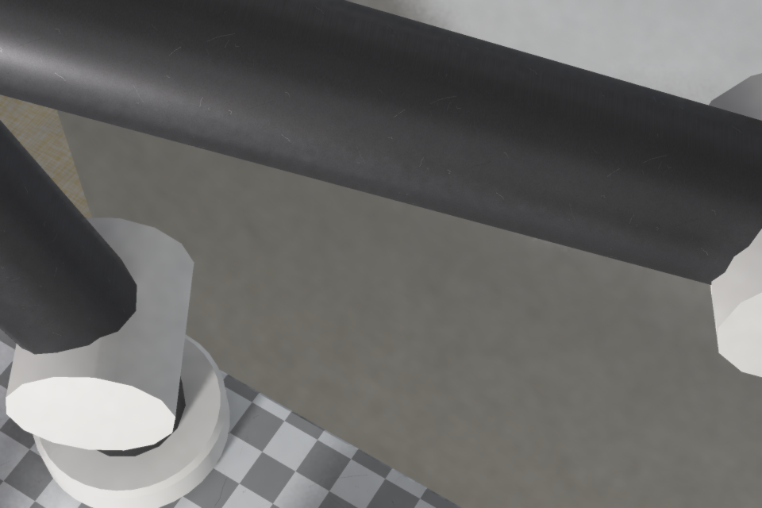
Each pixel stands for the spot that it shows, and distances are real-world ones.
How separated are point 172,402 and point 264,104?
1.058ft

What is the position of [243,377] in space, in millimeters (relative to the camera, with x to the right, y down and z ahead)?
(-204, 183, 1949)

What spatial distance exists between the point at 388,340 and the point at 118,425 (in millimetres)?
760

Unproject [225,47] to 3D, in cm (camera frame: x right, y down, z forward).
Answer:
(-6.5, -8.7, 55.3)

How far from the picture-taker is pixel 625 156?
0.579 m

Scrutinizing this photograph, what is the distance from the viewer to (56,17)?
0.543m

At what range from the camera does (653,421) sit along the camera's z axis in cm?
138.2

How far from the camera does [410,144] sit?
569mm

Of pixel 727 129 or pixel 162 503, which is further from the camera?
pixel 162 503

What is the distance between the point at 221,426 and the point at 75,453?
104 millimetres

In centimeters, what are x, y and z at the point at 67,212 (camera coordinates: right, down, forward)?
(-18.0, -2.4, 75.8)

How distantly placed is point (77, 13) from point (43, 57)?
2.4cm

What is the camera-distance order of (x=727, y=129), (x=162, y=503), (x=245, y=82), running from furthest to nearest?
(x=162, y=503) > (x=727, y=129) > (x=245, y=82)

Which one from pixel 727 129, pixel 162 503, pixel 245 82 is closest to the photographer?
pixel 245 82

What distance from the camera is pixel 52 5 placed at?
1.780 feet

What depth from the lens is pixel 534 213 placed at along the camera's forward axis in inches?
23.19

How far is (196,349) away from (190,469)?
0.309ft

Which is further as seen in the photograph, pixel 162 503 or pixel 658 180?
pixel 162 503

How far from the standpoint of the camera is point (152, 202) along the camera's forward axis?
166.0 centimetres

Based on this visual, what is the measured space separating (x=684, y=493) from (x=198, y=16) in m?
1.065

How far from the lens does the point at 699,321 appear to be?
1198 mm

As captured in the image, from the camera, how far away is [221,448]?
959mm
